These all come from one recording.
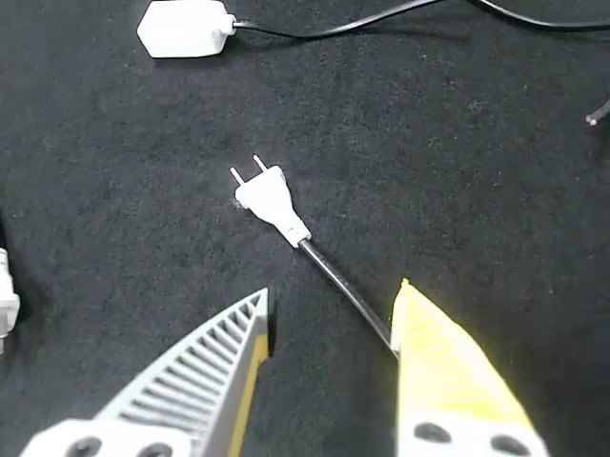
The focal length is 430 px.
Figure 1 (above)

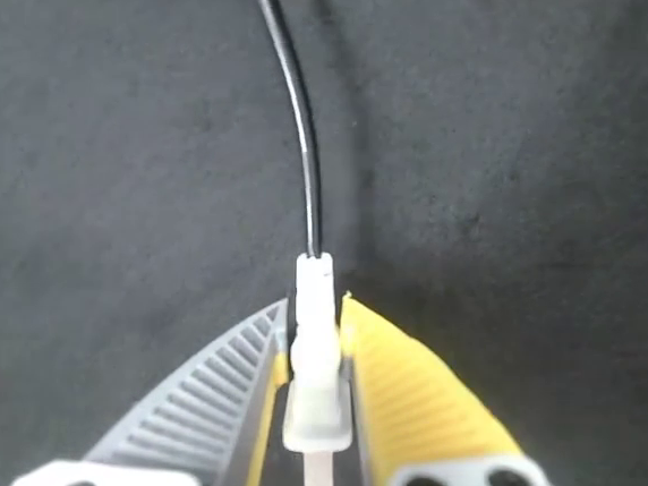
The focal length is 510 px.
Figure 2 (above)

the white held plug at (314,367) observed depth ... 117 mm.
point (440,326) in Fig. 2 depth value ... 128 mm.
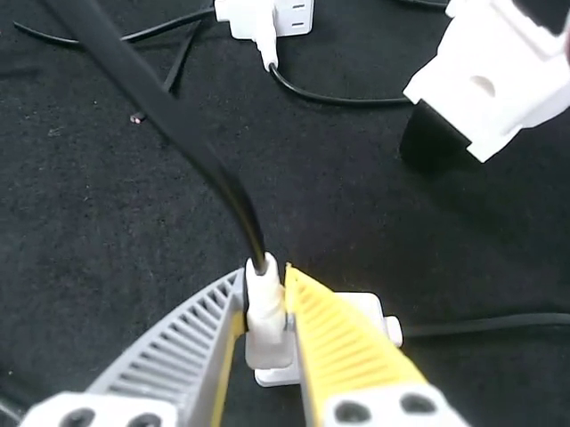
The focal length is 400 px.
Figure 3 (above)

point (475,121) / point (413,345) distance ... 93 mm.
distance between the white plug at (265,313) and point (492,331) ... 112 mm.
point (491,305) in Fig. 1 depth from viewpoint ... 170 mm.
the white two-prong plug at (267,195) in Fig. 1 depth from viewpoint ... 196 mm.
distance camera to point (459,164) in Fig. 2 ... 117 mm.
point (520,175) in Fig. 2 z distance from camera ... 116 mm.
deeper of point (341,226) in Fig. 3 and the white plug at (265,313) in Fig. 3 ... Point (341,226) in Fig. 3.
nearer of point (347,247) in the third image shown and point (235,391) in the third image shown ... Point (235,391) in the third image shown.
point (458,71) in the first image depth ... 225 mm.
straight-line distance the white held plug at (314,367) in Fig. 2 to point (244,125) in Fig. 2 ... 58 mm.
